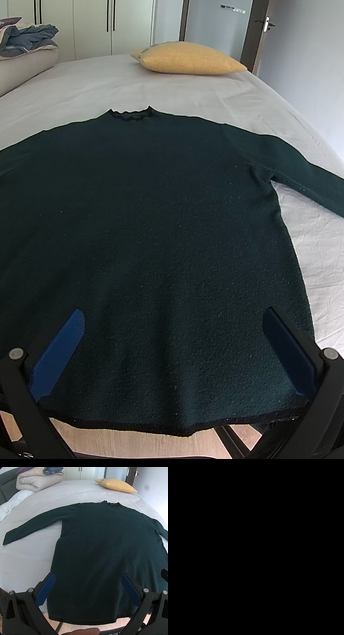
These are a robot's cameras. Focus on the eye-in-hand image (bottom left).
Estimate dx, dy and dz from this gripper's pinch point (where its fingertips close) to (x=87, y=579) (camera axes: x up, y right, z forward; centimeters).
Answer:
(-4.3, 0.1, 8.1)

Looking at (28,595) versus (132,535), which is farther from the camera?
(132,535)

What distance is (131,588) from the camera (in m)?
0.08

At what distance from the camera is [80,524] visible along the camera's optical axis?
328mm

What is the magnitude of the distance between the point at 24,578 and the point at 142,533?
1.766 feet

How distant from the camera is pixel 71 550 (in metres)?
0.26

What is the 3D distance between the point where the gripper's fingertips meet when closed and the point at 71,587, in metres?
0.10

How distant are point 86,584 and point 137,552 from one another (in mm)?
219

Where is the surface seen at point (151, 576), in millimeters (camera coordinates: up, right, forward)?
(-93, 243, 205)

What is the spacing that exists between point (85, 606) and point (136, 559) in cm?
22.6

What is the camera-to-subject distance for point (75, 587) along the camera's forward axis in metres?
0.20

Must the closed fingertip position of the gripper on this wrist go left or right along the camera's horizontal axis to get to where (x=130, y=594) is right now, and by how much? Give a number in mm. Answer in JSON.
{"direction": "right", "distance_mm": 50}

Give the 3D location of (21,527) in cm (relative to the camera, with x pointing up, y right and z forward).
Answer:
(14.0, -37.5, 35.3)

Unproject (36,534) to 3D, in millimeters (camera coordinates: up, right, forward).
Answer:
(76, -220, 324)

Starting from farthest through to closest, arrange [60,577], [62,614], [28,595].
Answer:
[60,577]
[62,614]
[28,595]

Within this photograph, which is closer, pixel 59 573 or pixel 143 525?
pixel 59 573

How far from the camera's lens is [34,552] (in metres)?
0.27

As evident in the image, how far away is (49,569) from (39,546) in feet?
0.37

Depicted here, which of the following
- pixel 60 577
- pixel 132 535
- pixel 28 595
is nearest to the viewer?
pixel 28 595

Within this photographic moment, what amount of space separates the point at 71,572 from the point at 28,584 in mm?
162

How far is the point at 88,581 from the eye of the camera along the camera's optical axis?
209 millimetres

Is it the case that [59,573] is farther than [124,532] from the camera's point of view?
No

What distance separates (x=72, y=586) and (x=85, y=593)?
1.64 inches

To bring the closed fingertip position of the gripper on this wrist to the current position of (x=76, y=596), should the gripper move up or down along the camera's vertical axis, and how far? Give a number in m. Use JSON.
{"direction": "down", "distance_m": 0.082}

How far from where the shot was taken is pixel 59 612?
156 millimetres

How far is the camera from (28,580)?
21.3cm

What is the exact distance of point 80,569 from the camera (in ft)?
0.74
